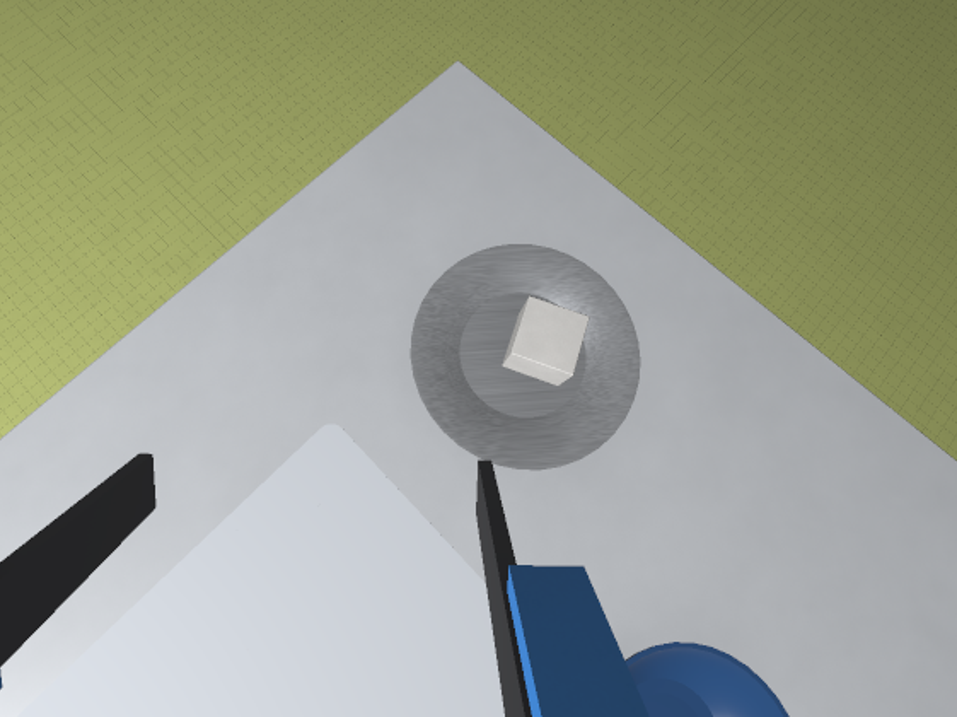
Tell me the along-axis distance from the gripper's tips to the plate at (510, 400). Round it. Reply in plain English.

About 24cm along the axis.

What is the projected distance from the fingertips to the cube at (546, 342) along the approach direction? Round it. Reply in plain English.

22cm from the fingertips.

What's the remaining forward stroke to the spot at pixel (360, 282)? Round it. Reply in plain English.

Still 29cm.

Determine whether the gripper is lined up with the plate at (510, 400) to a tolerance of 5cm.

Nope.

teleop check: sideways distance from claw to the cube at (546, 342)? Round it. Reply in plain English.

For the cube at (546, 342): 11cm right.

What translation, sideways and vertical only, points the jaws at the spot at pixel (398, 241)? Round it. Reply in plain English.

Go 0cm right and 6cm up.

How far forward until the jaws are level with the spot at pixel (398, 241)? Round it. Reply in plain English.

30cm or so.

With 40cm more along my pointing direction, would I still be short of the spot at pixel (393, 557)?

Nope.

